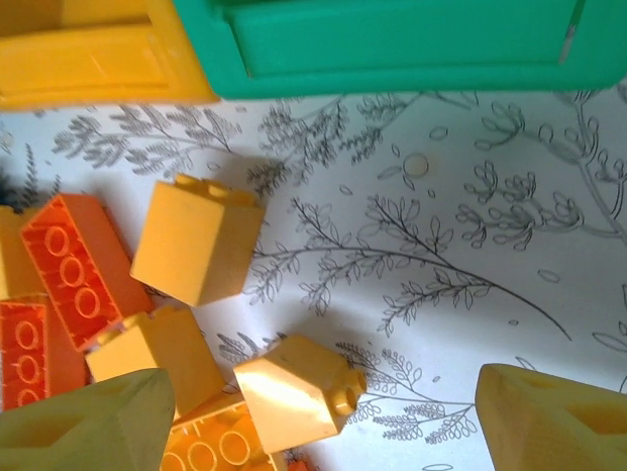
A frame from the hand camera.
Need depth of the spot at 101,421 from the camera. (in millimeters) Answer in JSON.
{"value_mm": 67}
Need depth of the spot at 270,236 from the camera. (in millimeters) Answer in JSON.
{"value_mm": 165}
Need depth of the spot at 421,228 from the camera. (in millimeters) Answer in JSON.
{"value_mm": 144}
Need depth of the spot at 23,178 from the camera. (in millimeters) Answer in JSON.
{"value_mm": 214}
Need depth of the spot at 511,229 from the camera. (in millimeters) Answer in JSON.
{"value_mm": 134}
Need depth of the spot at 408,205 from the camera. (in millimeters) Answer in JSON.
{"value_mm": 146}
